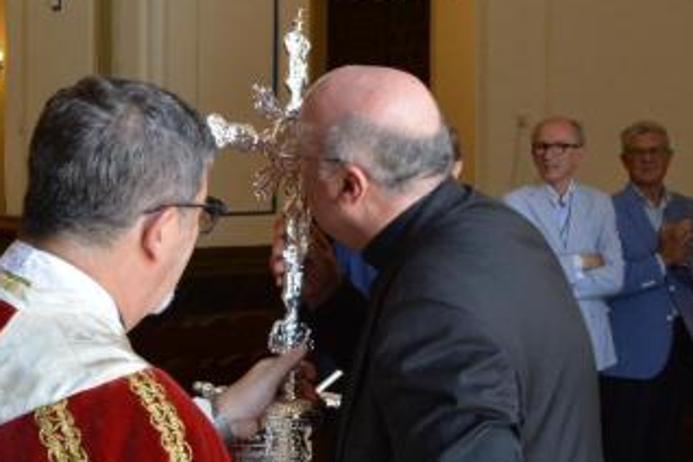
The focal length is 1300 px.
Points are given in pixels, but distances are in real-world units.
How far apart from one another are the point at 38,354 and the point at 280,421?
0.74 metres

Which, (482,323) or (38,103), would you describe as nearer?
(482,323)

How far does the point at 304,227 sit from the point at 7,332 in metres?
0.91

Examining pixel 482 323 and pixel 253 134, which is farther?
pixel 253 134

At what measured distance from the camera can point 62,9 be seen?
9287 mm

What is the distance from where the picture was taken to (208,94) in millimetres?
8751

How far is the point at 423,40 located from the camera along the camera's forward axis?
13.5 metres

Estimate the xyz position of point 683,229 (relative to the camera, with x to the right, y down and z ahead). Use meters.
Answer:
(1.09, 0.00, 4.21)

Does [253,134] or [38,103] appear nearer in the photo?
[253,134]

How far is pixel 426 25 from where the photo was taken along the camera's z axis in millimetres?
13430

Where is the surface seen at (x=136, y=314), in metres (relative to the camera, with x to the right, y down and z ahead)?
(-0.22, 0.09, 1.37)

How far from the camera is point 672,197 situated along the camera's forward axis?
14.9ft

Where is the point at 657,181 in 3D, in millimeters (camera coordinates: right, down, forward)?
(1078, -171, 4534)

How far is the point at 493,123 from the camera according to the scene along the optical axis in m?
6.28

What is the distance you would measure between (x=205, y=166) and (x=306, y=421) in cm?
73

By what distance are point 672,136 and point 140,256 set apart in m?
4.62

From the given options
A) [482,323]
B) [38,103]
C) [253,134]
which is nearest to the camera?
[482,323]

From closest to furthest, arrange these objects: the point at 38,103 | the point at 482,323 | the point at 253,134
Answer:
the point at 482,323
the point at 253,134
the point at 38,103

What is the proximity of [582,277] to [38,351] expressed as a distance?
3126 mm

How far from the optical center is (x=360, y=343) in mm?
1632

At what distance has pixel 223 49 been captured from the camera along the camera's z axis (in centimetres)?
876

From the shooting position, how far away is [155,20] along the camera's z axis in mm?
8561

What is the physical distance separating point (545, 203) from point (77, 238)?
10.3ft
